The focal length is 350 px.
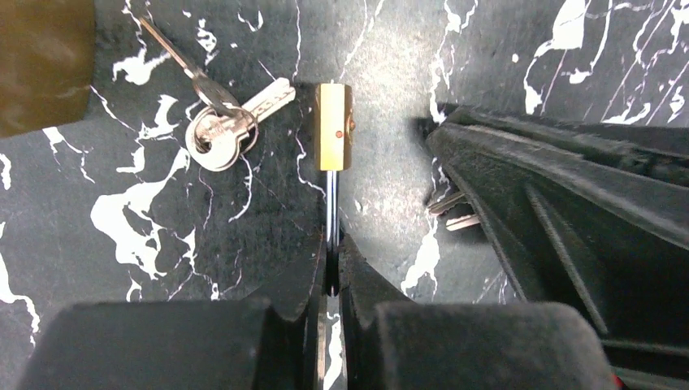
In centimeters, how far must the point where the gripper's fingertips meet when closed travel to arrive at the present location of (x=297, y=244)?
1.5

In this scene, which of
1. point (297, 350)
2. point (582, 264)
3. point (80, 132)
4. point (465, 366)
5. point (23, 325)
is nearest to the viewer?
point (465, 366)

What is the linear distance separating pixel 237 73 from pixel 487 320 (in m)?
0.119

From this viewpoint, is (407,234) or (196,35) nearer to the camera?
(196,35)

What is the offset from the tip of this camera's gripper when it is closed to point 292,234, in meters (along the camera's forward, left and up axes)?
(-0.001, 0.017, 0.003)

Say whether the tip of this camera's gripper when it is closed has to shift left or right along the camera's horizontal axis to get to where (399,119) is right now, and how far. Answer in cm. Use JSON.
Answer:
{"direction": "right", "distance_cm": 2.6}

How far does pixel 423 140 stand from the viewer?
0.461 ft

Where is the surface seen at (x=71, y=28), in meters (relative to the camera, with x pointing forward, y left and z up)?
(0.105, 0.081, 0.051)

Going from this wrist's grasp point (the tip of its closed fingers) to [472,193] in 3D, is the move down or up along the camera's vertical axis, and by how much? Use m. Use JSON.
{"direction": "up", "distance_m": 0.019}

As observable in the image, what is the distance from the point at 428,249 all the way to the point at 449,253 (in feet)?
0.034

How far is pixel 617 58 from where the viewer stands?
0.137m

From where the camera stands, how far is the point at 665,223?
0.246 ft

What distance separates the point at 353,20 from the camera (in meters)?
0.124

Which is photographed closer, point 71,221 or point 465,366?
point 465,366

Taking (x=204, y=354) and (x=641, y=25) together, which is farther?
(x=641, y=25)

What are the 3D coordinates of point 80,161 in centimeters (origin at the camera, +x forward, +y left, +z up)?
(13.0, 9.6, 1.4)

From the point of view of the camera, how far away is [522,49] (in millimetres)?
133

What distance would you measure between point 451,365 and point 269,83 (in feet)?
0.387

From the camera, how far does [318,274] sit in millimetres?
99

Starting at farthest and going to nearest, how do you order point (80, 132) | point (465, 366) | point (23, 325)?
point (23, 325), point (80, 132), point (465, 366)

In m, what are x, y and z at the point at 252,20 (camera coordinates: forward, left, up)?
(0.120, 0.030, 0.061)

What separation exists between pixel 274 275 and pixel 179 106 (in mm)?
78

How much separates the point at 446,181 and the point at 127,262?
137 millimetres

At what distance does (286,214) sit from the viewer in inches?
5.71

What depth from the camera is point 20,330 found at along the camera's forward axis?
151 millimetres

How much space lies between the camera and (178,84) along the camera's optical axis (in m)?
0.125
